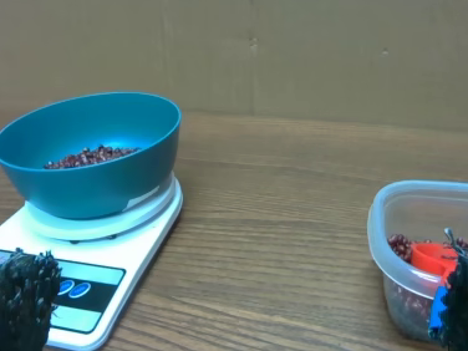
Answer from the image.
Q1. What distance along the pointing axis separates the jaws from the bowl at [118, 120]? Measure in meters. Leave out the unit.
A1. 0.347

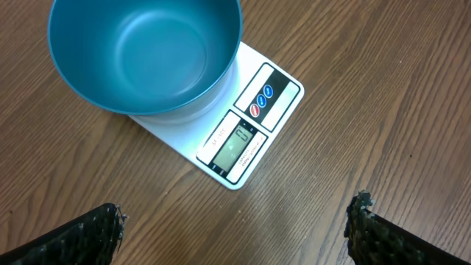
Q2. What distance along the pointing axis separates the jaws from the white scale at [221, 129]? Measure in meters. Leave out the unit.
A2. 0.174

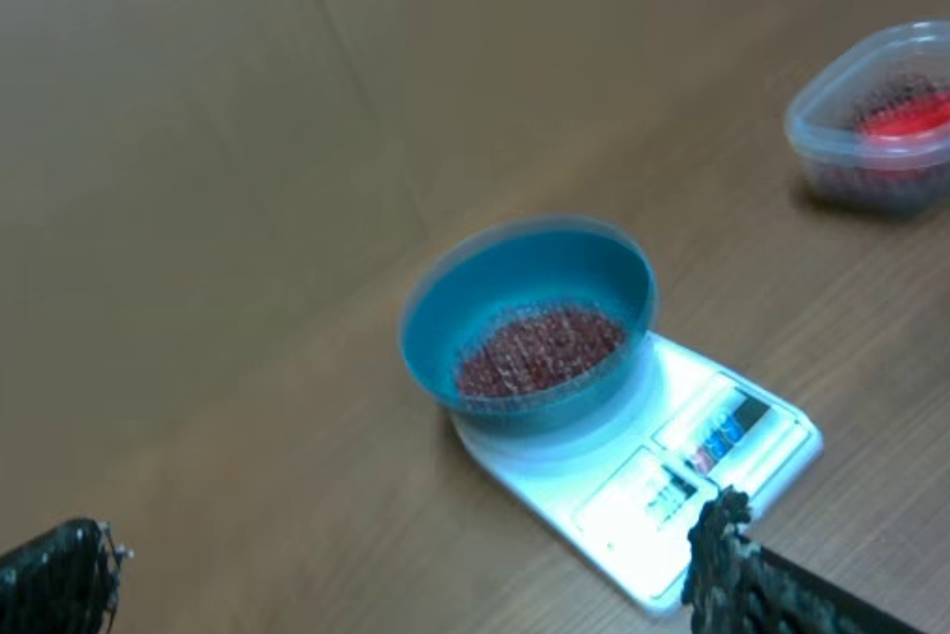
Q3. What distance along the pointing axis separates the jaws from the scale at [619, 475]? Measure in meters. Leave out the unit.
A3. 0.228

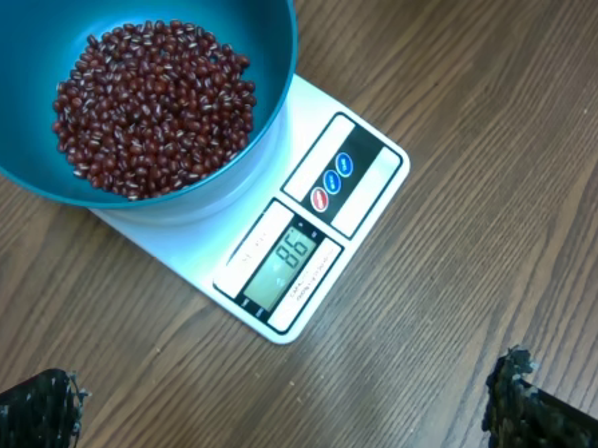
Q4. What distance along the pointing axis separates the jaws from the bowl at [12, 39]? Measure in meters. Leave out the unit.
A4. 0.185

